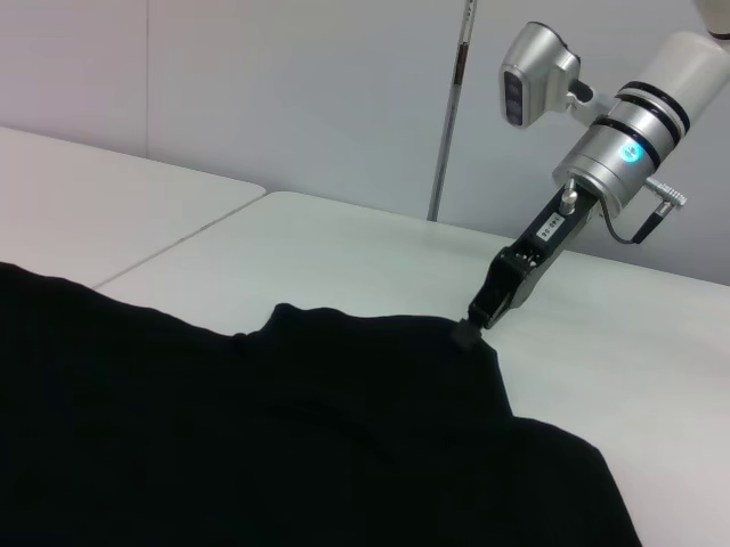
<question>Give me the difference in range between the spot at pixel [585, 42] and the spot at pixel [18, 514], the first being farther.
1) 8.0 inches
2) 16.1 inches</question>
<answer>2</answer>
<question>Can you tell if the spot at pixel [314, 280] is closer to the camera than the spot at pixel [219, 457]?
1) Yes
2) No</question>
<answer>2</answer>
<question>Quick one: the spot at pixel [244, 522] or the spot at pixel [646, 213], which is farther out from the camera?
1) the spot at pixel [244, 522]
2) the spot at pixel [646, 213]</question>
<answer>2</answer>
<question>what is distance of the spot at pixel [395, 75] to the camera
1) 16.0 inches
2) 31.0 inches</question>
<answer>2</answer>
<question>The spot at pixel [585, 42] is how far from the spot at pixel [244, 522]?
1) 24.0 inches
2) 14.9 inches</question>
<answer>1</answer>
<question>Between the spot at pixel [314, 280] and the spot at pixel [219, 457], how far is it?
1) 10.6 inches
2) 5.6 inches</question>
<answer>1</answer>
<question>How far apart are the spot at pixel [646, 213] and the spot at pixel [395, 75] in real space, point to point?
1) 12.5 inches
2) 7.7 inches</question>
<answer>1</answer>
